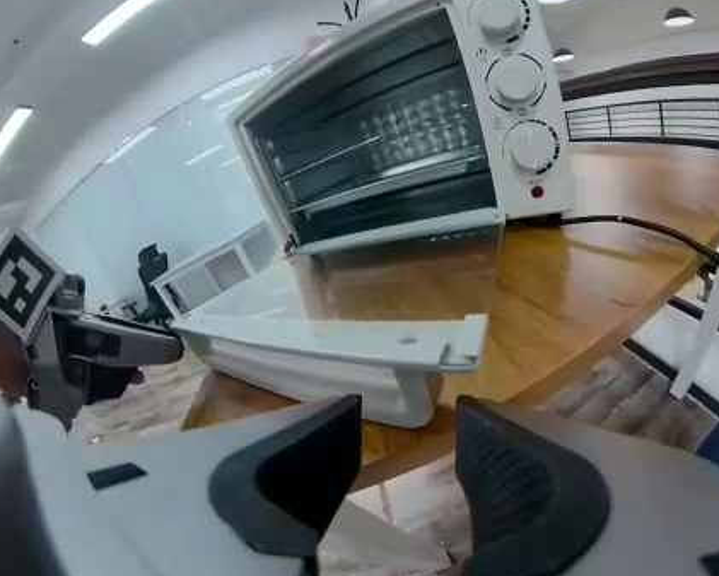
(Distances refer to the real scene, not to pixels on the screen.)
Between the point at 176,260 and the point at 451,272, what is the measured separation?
11.889 feet

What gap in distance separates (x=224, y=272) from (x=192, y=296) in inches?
21.12

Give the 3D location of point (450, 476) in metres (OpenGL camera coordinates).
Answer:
(0.269, -0.621, -0.703)

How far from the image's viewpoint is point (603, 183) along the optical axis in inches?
10.77

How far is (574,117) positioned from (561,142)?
25.867 feet

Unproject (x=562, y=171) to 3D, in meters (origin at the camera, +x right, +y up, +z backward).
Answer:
(0.195, 0.115, -0.188)

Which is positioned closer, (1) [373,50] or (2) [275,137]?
(1) [373,50]

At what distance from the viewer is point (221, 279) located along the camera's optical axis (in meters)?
3.104

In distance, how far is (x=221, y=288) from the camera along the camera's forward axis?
10.322 feet

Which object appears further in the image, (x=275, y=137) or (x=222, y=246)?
(x=222, y=246)

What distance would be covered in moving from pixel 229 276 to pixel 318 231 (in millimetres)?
3080

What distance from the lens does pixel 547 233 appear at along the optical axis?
0.229 meters

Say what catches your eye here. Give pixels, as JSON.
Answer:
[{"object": "bar", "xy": [335, 342]}]

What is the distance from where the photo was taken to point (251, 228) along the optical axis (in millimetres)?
2467

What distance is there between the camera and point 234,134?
35.3 centimetres

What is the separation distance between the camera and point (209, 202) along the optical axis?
277.1 cm

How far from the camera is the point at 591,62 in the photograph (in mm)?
2894

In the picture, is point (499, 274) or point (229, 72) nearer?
point (499, 274)
